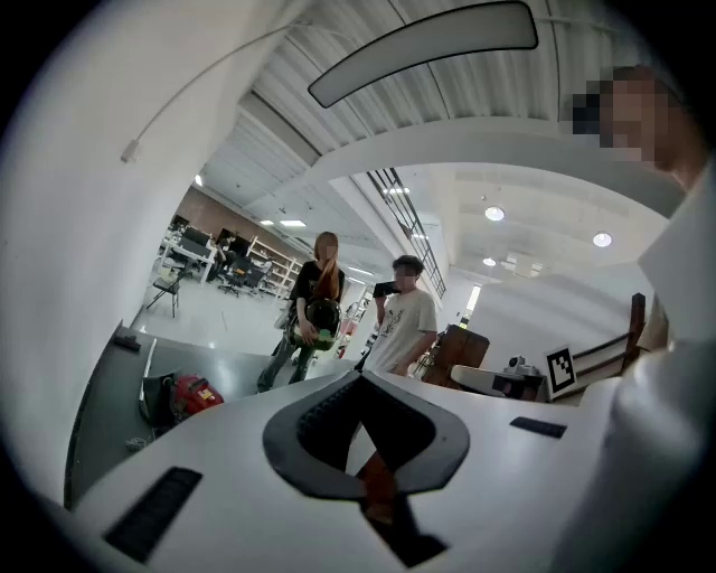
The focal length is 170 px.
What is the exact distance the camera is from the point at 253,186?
3.343 meters

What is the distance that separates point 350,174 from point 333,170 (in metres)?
0.228

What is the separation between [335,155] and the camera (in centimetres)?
157.7

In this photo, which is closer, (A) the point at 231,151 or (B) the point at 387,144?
(B) the point at 387,144

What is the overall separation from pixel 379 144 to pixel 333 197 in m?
1.137

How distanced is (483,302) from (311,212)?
3.816m

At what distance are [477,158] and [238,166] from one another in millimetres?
4078

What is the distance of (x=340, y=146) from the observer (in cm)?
151.9

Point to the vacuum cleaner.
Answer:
(190, 394)

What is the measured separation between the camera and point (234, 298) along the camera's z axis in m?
4.301

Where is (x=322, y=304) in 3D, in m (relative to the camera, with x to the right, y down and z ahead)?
(-0.276, 0.125, 1.274)

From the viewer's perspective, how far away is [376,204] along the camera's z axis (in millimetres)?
2470

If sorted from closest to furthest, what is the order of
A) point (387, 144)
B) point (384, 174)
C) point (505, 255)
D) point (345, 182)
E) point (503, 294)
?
1. point (387, 144)
2. point (503, 294)
3. point (345, 182)
4. point (384, 174)
5. point (505, 255)

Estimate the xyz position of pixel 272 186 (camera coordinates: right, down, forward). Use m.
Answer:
(-1.857, -2.205, 3.089)

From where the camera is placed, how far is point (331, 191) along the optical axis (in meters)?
2.084

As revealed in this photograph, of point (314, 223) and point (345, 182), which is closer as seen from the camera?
point (345, 182)

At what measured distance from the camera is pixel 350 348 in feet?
11.927

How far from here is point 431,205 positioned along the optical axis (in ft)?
15.712
